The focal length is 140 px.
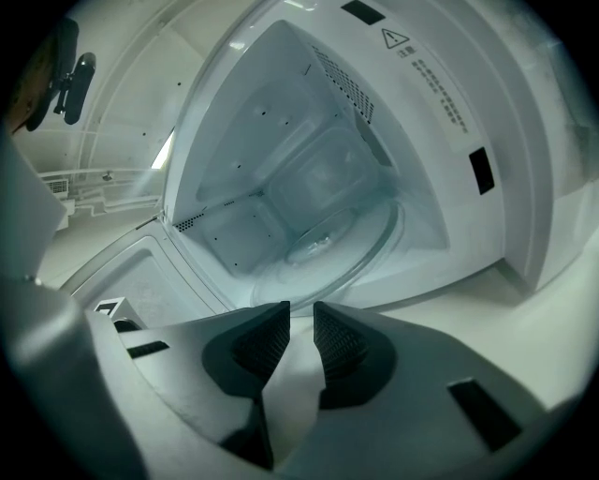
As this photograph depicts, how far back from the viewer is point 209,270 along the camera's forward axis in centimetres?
20.6

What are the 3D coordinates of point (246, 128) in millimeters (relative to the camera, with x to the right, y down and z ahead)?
(-72, -142, 154)

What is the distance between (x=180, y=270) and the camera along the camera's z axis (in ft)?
0.580

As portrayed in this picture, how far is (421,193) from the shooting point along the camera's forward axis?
7.8 cm

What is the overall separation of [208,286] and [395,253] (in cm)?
25.8

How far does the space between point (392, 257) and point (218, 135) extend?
0.185 meters

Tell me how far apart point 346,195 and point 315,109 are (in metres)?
0.189

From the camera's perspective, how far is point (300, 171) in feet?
1.071

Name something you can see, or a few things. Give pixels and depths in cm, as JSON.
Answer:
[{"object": "turntable plate", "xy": [327, 247], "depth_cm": 20.5}]

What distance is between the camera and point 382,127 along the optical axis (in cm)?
7.6

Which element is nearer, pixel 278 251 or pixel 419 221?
pixel 419 221

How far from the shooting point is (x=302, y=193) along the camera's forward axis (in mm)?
352

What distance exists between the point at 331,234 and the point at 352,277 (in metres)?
0.131

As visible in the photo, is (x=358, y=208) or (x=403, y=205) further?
(x=358, y=208)

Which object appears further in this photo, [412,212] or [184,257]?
[184,257]

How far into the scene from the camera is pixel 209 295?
0.640 feet

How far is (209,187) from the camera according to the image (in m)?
0.203

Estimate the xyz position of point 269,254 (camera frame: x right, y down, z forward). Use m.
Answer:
(-0.077, 0.044, 0.331)
